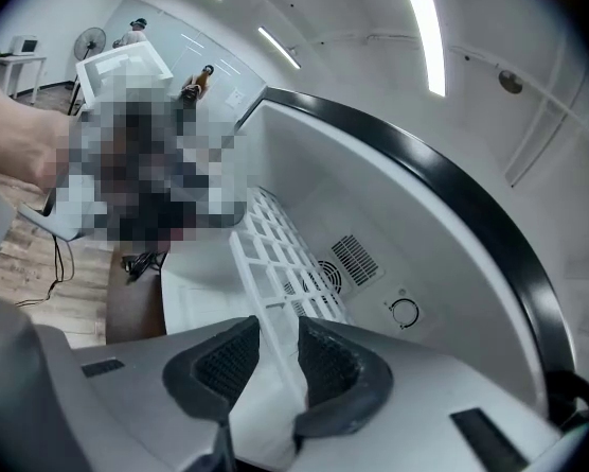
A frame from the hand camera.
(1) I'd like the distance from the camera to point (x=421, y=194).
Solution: ~0.066 metres
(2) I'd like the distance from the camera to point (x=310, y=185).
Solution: ~0.326 metres
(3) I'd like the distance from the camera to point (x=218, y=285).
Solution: ~0.395 metres
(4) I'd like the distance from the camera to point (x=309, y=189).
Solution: ~0.336 metres
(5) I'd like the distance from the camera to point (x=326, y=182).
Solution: ~0.334 metres
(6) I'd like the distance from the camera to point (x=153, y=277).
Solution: ~0.321 metres
